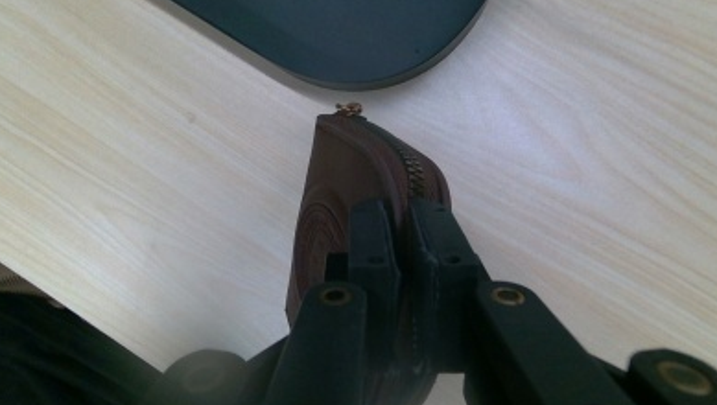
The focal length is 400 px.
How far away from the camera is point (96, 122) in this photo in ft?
0.795

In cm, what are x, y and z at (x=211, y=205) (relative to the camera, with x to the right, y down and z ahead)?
(-8.8, 0.2, 23.9)

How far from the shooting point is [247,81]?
229 mm

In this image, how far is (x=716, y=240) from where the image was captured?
0.686ft

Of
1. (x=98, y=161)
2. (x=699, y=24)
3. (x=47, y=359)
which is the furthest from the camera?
(x=47, y=359)

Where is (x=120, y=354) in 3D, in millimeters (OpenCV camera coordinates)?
(-183, 117, 306)

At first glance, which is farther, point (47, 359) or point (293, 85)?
point (47, 359)

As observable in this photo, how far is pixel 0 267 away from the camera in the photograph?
340mm

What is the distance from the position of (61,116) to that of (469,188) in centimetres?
24.8

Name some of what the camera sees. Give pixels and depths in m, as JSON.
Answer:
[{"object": "black tray", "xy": [340, 34], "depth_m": 0.218}, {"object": "brown zip pouch", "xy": [340, 199], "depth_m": 0.158}]

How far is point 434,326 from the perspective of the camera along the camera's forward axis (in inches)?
3.10

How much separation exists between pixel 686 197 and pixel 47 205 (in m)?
0.372

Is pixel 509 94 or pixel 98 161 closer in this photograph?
pixel 509 94

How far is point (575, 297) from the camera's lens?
0.221 m

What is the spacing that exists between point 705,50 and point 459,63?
121 mm

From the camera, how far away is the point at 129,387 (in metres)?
0.299

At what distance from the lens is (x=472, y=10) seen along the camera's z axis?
210mm

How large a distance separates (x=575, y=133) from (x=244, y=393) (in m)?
0.214
